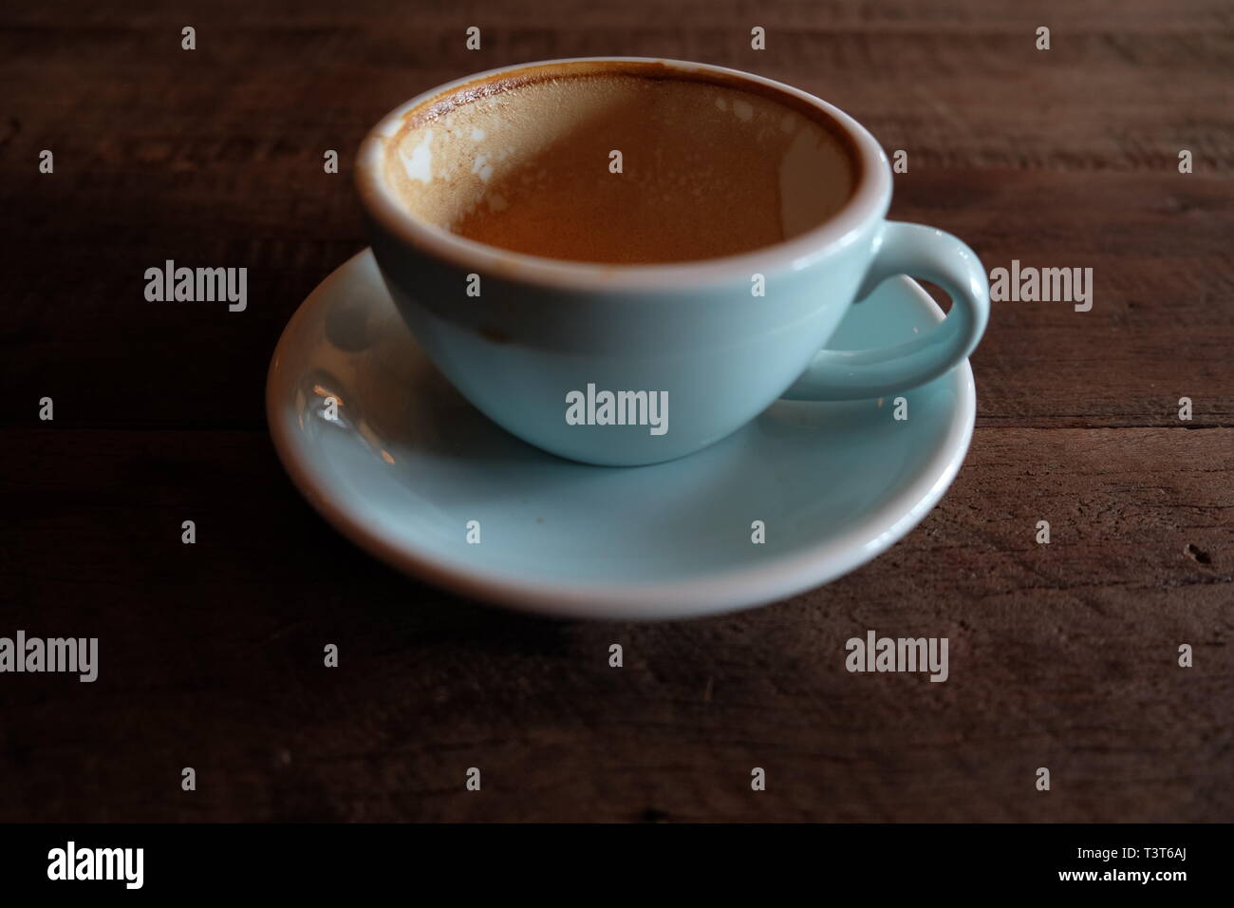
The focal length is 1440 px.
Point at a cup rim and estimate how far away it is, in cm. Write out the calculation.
Location: (625, 274)
Edge pixels: (362, 204), (888, 208)
Size in the image = √((888 − 362)² + (208 − 204)²) = 526 px
Real size ≈ 9.7 cm
Distance from the camera = focal length × real size ÷ size in the image = 1440 × 9.7 ÷ 526 = 26.6 cm
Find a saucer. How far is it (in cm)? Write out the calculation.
Location: (592, 512)
Edge pixels: (276, 447), (938, 497)
Size in the image = √((938 − 276)² + (497 − 447)²) = 664 px
Real size ≈ 13.6 cm
Distance from the camera = focal length × real size ÷ size in the image = 1440 × 13.6 ÷ 664 = 29.5 cm
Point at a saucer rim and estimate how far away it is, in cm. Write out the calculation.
Location: (636, 593)
Edge pixels: (305, 500), (907, 534)
Size in the image = √((907 − 305)² + (534 − 500)²) = 603 px
Real size ≈ 11.1 cm
Distance from the camera = focal length × real size ÷ size in the image = 1440 × 11.1 ÷ 603 = 26.5 cm
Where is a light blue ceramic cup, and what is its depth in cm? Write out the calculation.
Location: (663, 314)
Edge pixels: (396, 304), (983, 314)
Size in the image = √((983 − 396)² + (314 − 304)²) = 587 px
Real size ≈ 11.2 cm
Distance from the camera = focal length × real size ÷ size in the image = 1440 × 11.2 ÷ 587 = 27.5 cm
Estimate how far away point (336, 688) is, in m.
0.270
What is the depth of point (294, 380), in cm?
30.8
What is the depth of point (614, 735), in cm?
26.4
